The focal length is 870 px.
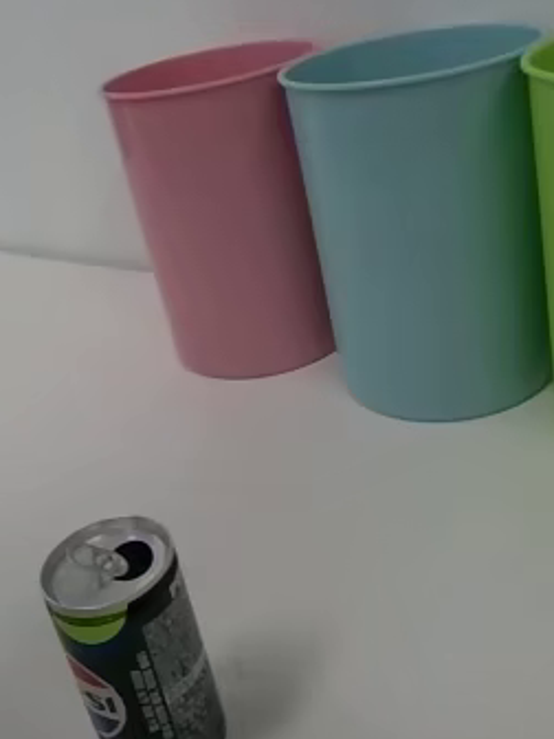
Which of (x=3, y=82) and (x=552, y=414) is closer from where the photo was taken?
(x=552, y=414)

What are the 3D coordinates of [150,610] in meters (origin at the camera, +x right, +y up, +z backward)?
(-0.047, -0.089, -0.326)

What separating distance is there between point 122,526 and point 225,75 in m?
0.444

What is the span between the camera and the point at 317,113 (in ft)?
1.608

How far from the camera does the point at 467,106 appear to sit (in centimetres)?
46.0

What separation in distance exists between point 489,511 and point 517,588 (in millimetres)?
60

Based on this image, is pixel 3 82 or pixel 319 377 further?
pixel 3 82

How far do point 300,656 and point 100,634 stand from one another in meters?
0.127

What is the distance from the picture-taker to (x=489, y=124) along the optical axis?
46.9cm

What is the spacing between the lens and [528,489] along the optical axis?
493 mm

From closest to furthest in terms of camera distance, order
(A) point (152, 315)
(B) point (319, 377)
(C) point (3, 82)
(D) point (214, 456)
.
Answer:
(D) point (214, 456) < (B) point (319, 377) < (A) point (152, 315) < (C) point (3, 82)

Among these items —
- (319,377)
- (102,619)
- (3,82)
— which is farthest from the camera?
(3,82)

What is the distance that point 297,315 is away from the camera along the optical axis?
641 mm

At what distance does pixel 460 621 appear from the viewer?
16.45 inches

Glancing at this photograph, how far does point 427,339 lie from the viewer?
53.8 cm

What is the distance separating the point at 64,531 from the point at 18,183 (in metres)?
0.543

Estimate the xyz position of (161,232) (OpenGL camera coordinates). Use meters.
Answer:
(-0.084, 0.101, -0.626)

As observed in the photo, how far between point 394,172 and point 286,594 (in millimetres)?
237

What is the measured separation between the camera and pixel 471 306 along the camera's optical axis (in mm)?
523

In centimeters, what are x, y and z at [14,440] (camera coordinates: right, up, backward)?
(-19.5, -5.2, -64.5)

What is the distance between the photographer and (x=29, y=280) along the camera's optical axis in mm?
945

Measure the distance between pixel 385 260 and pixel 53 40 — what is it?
18.66 inches

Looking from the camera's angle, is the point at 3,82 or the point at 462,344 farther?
the point at 3,82
